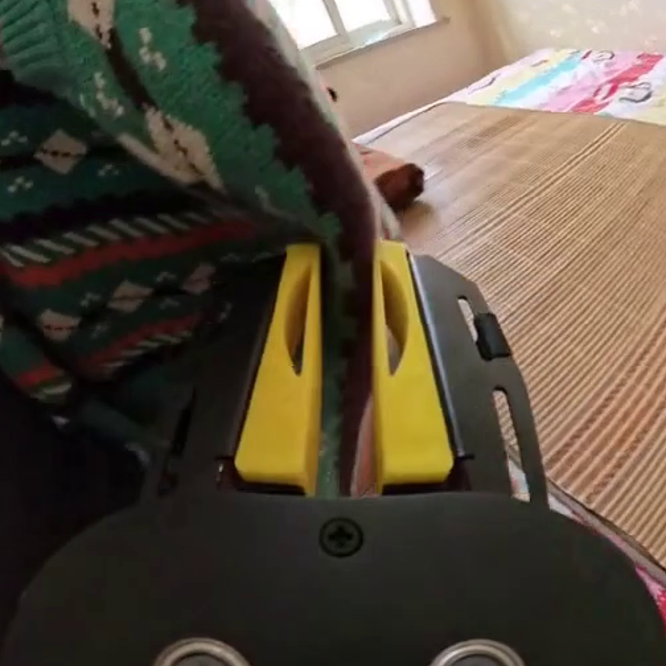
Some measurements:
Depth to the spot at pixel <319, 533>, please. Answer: 5.3 centimeters.
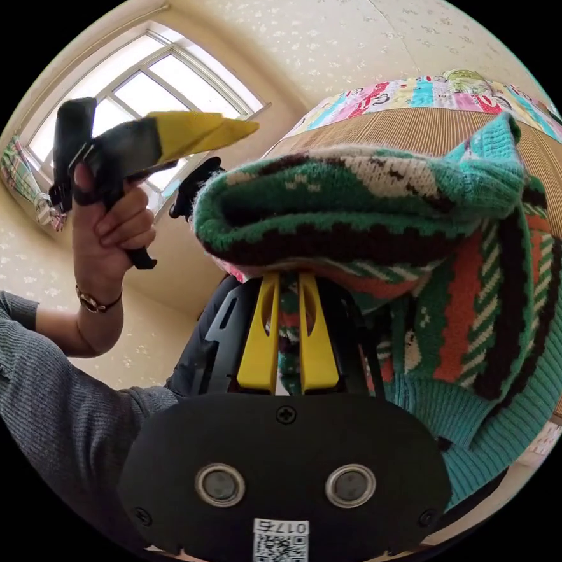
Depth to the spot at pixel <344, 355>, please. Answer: 6.7 centimeters.
